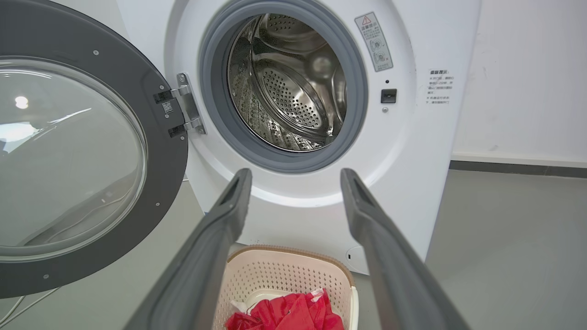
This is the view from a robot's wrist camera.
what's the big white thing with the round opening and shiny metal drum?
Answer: front-load washing machine
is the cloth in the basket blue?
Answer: no, it's red
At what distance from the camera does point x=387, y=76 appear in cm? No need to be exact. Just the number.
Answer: 35
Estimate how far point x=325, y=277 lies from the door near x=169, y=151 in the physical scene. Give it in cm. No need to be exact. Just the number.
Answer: 45
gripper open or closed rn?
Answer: open
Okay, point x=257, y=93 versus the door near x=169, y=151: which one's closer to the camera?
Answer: door near x=169, y=151
